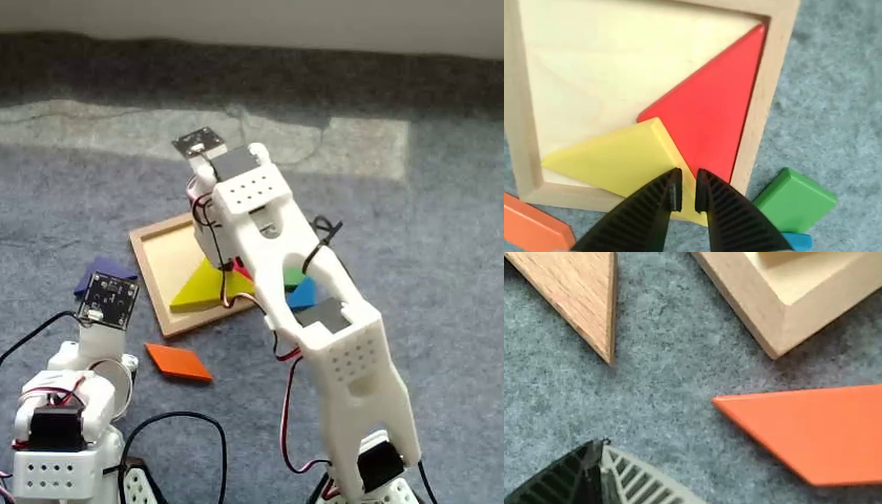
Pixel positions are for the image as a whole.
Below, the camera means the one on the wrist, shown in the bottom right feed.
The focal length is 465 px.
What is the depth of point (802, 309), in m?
0.125
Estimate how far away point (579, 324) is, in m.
0.131
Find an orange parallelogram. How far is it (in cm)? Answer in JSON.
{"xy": [844, 431], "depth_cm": 11.9}
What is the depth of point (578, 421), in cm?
13.9
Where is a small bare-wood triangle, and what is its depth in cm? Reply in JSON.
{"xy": [569, 287], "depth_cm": 13.3}
